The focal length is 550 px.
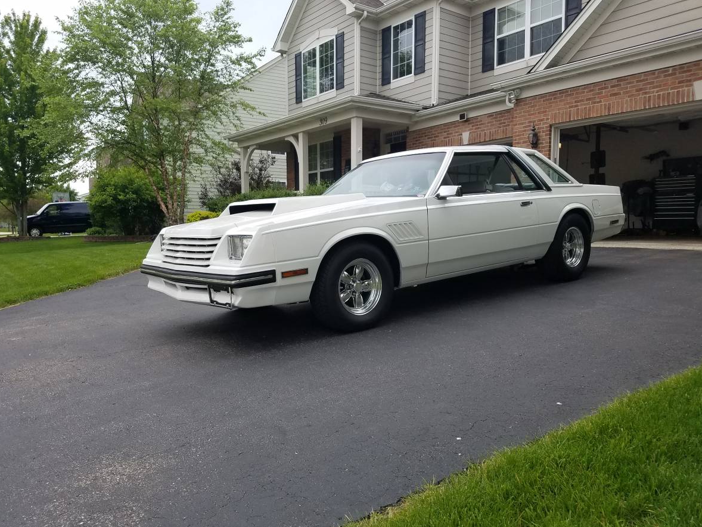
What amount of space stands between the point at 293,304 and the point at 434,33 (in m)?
11.0

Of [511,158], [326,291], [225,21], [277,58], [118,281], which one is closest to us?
[326,291]

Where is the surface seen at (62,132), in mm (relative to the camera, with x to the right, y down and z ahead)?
(-8726, -3960, 16752)

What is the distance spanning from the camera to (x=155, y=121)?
58.0ft

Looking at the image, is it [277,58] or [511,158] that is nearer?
[511,158]

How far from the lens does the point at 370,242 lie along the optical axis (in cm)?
499

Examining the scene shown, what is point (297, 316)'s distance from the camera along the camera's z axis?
5.67 metres

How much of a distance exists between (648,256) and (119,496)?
8.74m

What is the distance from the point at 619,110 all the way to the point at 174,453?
9893 millimetres

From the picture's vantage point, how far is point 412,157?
600 centimetres

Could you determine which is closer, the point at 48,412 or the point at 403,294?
the point at 48,412

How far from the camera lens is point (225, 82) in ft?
60.3

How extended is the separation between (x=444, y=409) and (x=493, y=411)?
27cm

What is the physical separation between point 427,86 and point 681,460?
551 inches

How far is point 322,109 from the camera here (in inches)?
588

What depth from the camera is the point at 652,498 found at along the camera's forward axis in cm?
208

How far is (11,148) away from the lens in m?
24.2

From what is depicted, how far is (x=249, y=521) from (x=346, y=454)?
646 millimetres

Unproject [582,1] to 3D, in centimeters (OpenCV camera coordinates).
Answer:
(510, -577, 1225)

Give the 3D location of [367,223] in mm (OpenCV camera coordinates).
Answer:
(143, -352, 4861)

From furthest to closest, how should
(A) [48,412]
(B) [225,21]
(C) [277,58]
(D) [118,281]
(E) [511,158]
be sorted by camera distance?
(C) [277,58]
(B) [225,21]
(D) [118,281]
(E) [511,158]
(A) [48,412]

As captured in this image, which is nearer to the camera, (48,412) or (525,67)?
(48,412)

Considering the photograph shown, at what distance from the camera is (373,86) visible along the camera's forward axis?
16.8 m
